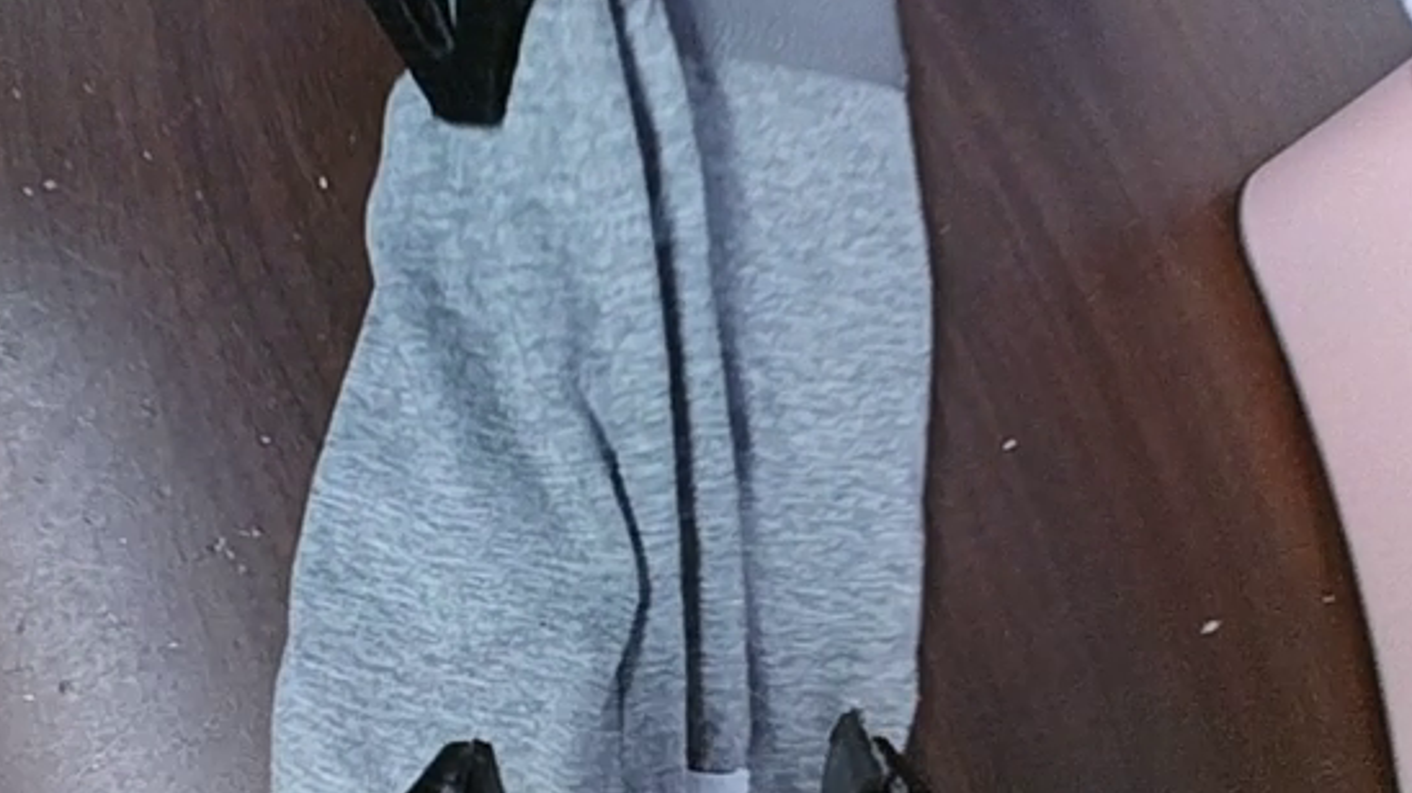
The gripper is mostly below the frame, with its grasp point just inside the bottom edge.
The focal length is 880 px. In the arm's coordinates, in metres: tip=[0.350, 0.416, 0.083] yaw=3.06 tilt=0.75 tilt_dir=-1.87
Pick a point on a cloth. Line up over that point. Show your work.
Cloth: at (609, 547)
Spot straight below the gripper: (612, 725)
Offset right in the image ≈ -0.001 m
Offset up in the image ≈ 0.032 m
Image right, in the arm's axes = (cos(yaw), sin(yaw)) = (cos(3.06), sin(3.06)) = (-0.997, 0.082)
Image up, in the arm's axes = (-sin(yaw), cos(yaw)) = (-0.082, -0.997)
Move = offset right · image right + offset up · image up = -0.001 · (-0.997, 0.082) + 0.032 · (-0.082, -0.997) = (-0.002, -0.032) m
Target = tip + move = (0.350, 0.416) + (-0.002, -0.032) = (0.348, 0.384) m
Distance to move = √((-0.002)² + (-0.032)²) = 0.032 m
Lined up to begin with (within 0.02 m)? 0.032 ≥ 0.02, so no
